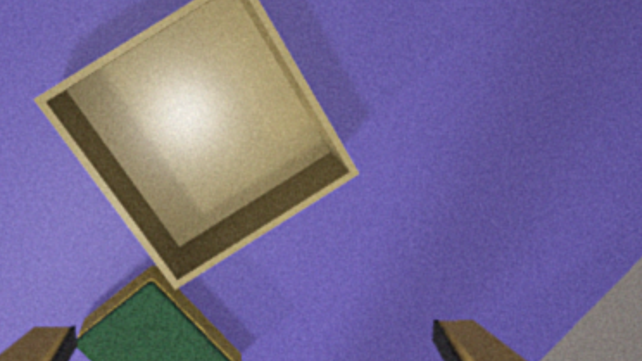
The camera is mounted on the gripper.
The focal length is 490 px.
For this frame, decide whether the end effector is aligned with the bin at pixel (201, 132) to within 18 millimetres. Return a boolean. False
The sponge: lateral and vertical shift needed to align the TCP? [millimetres] No need to be exact. 65 to the left; 166 down
Is it an upward or downward move in the gripper's image to point at the spot at pixel (164, 87)? up
How far does the spot at pixel (164, 87) sit to either side of the jaws? [millimetres] No need to be exact. 61 to the left
The spot at pixel (97, 180) closer than 110 millimetres to the fingertips? Return a boolean. False
how much further forward from the jaw tips to the bin
[millimetres] No need to be exact. Just the number. 246
